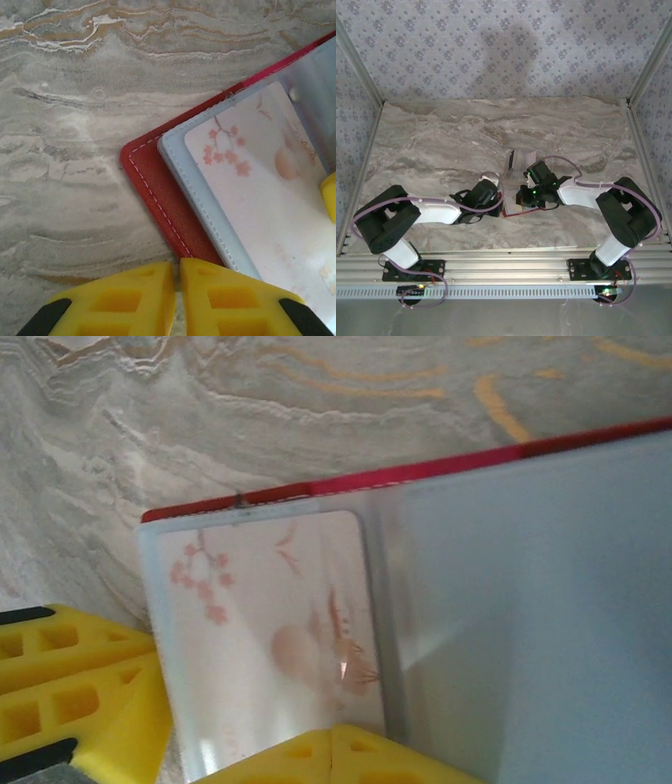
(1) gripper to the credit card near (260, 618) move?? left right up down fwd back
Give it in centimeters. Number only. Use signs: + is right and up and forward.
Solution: -1.6, 2.3, 1.7
